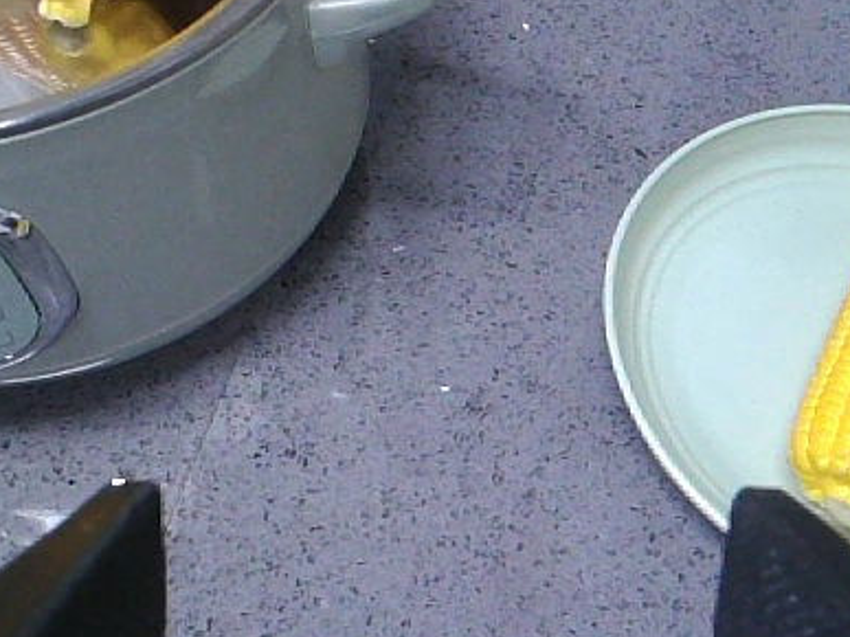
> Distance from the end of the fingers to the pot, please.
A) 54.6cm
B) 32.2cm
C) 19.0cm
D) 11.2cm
C
